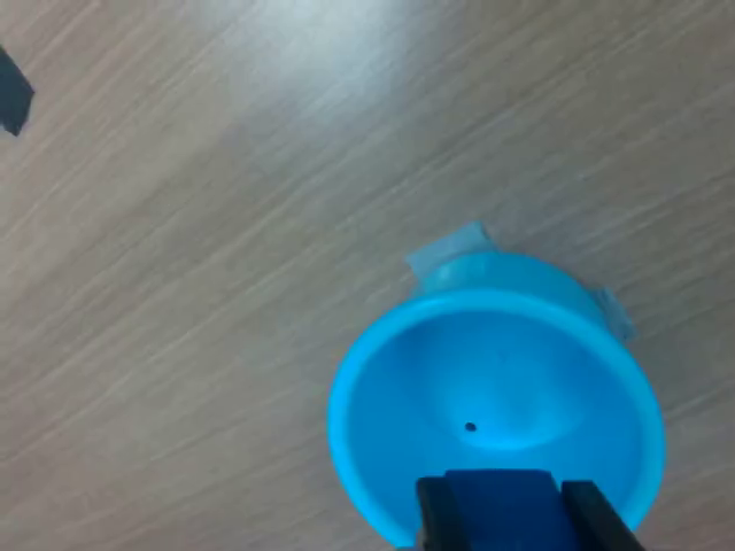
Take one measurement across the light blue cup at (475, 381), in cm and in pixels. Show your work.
Physical size ≈ 9.3 cm
Opposite edges: (330, 394), (641, 368)
Apparent size = sqrt((641 - 330)^2 + (394 - 368)^2) = 312 px
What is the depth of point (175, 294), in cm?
30.9
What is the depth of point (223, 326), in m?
0.308
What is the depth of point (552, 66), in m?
0.246
